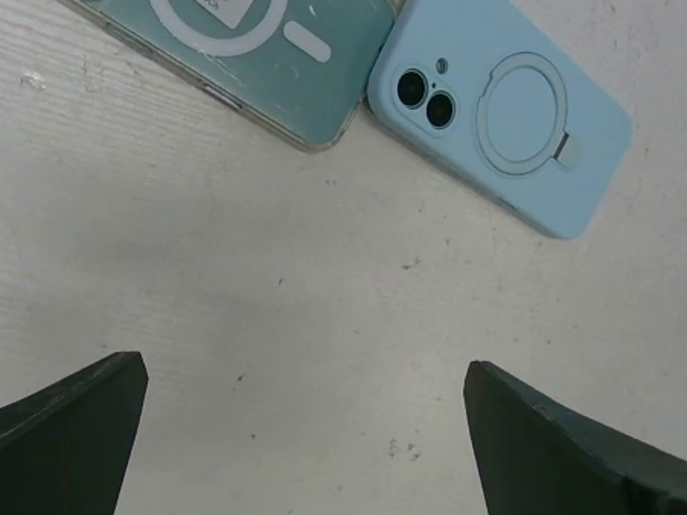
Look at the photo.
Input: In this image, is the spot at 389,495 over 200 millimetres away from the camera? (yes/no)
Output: yes
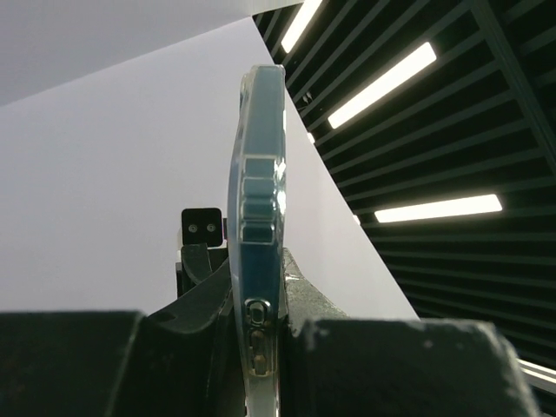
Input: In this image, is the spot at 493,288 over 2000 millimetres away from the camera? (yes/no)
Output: yes
